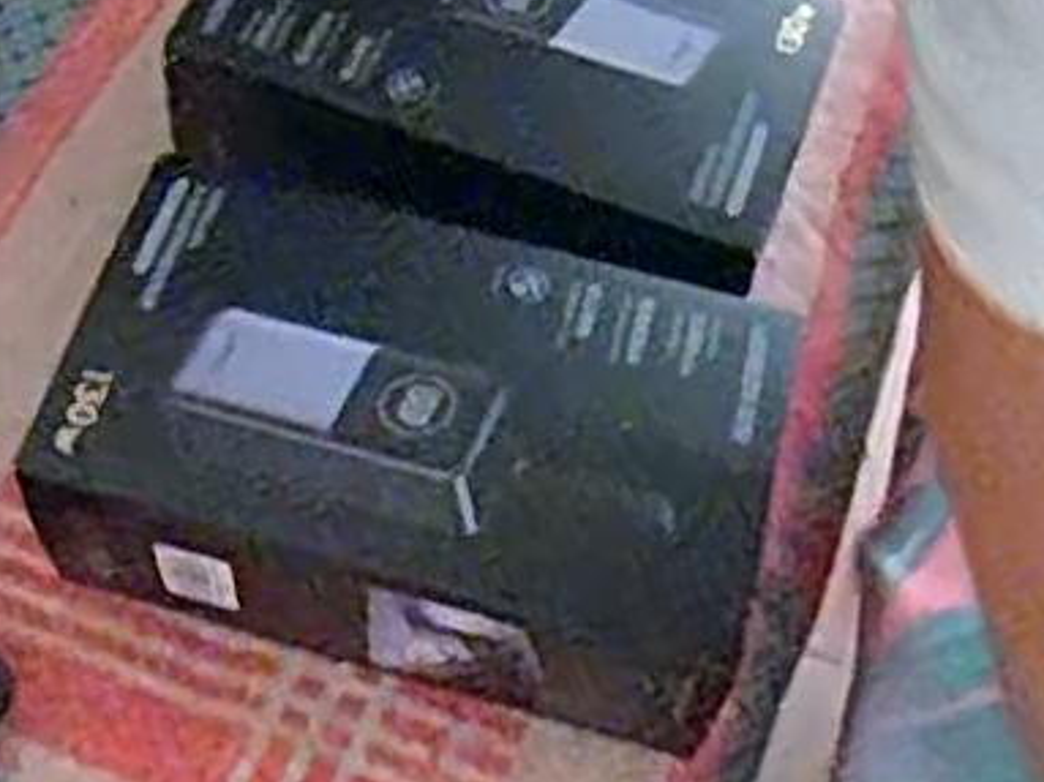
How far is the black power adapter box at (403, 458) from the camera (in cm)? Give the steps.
Endpoints: (53, 376), (763, 556)
Physical size ≈ 19.3 cm
Size in the image = √((763 − 53)² + (556 − 376)²) = 732 px
Focal length ≈ 1640 px
Depth = focal length × physical size ÷ size in the image = 1640 × 19.3 ÷ 732 = 43.2 cm
